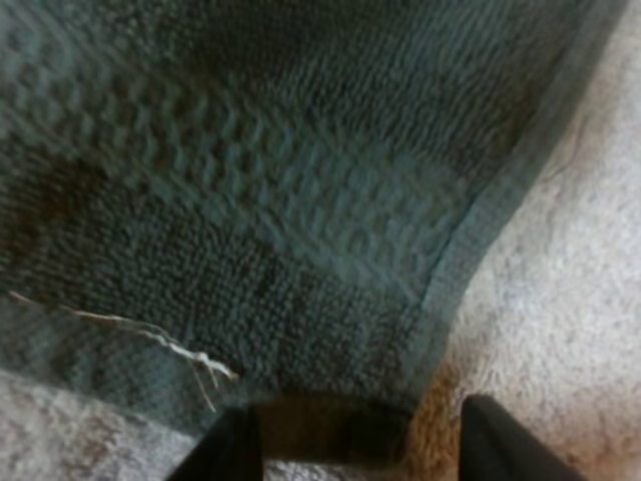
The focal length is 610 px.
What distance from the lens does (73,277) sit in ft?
0.26

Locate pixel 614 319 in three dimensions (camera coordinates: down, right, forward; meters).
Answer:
(0.015, 0.062, 0.136)

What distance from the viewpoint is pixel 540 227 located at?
132 mm

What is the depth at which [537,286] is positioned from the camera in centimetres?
13.4

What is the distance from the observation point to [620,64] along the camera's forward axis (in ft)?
0.42

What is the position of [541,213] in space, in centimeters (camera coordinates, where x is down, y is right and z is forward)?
(-0.8, 4.4, 13.2)

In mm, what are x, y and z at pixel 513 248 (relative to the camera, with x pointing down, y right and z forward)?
(-1, 39, 132)

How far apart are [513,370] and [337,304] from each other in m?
0.05

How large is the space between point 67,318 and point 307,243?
1.69 inches

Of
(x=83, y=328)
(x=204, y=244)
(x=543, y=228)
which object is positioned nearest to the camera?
(x=83, y=328)

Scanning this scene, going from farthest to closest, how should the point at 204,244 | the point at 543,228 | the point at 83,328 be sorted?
the point at 543,228 > the point at 204,244 > the point at 83,328

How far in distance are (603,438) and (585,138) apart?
6.7cm

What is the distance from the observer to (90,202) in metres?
0.10

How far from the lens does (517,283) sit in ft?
0.44

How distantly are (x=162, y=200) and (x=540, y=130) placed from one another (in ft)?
0.26

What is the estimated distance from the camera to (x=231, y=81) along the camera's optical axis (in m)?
0.10

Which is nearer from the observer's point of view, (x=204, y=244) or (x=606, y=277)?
(x=204, y=244)

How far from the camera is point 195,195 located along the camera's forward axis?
103 millimetres

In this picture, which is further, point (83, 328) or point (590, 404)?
point (590, 404)

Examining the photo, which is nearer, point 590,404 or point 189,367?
point 189,367

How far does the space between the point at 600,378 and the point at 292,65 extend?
95mm

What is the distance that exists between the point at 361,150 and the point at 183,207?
1.28 inches

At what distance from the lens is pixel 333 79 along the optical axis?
0.10 m
